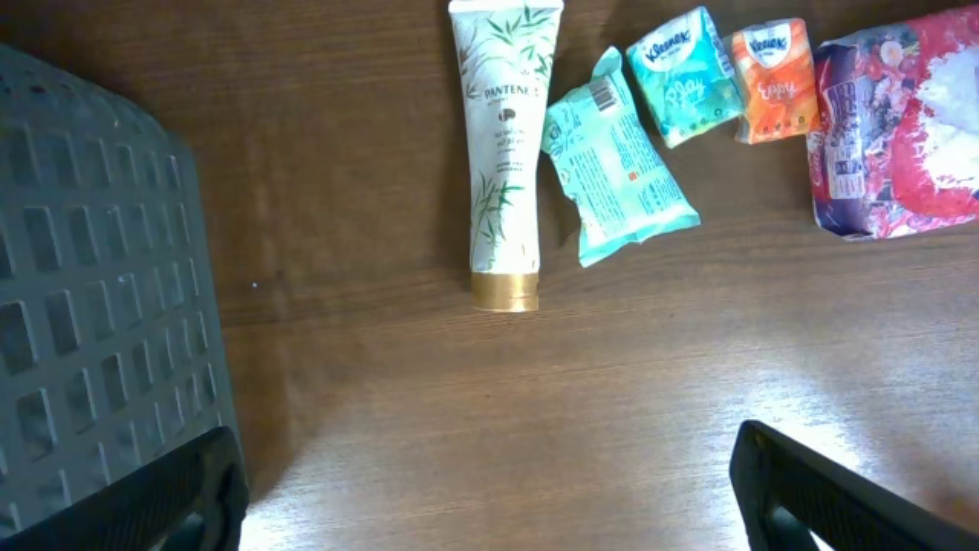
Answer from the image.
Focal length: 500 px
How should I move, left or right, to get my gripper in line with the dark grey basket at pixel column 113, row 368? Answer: Left
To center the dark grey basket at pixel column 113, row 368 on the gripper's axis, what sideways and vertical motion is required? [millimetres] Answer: Left: 186 millimetres and down: 75 millimetres
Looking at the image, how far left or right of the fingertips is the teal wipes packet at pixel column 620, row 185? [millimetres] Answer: Right: 85 millimetres
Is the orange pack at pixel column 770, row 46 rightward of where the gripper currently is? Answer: Yep
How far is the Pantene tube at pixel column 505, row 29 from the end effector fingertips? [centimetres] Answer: About 30.5 centimetres
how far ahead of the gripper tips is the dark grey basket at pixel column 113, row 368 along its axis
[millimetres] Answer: About 127 millimetres
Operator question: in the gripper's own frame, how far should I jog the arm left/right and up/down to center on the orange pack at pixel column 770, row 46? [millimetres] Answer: Right: 186 millimetres and up: 65 millimetres
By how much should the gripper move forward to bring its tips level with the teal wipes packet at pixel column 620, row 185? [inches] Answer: About 9.8 inches
